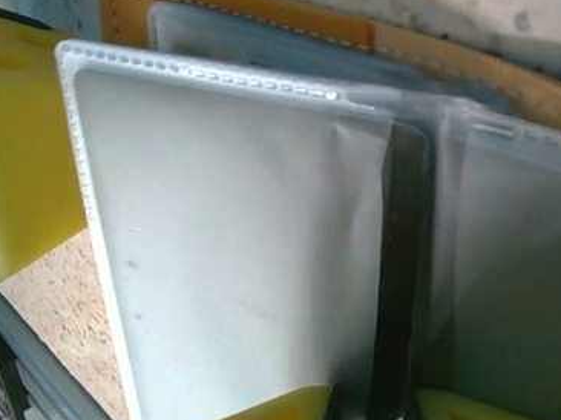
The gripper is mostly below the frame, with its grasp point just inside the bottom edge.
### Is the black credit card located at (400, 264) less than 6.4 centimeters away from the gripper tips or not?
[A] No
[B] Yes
[B] Yes

